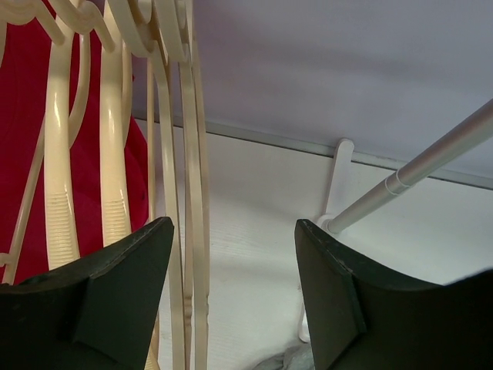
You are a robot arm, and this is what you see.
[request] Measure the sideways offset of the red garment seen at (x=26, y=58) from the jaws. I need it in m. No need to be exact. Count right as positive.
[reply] -0.17
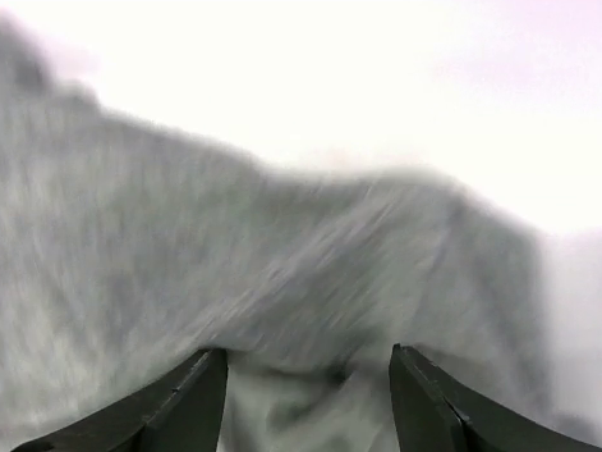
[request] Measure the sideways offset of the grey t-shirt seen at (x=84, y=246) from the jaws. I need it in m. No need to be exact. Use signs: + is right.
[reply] -0.07
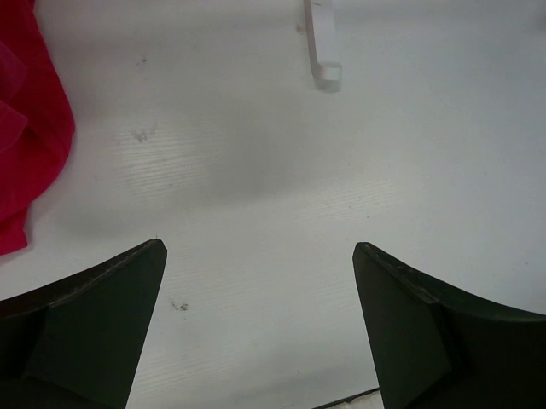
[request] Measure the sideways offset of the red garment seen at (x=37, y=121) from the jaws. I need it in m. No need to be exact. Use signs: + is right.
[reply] -0.21
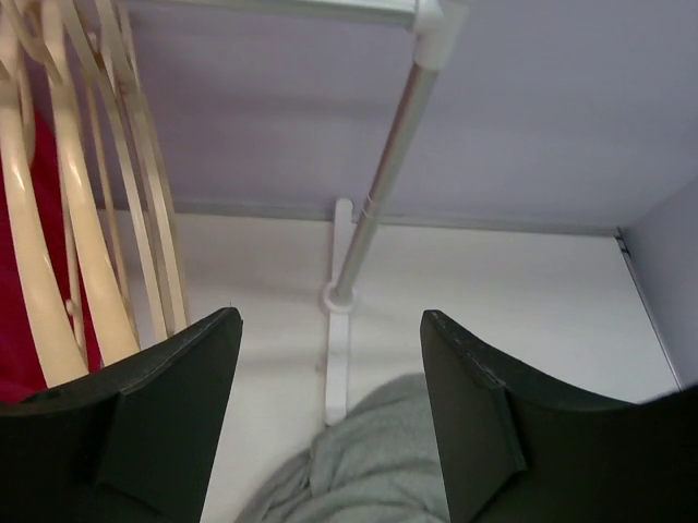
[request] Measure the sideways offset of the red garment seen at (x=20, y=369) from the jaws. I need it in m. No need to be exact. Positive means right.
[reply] -0.30
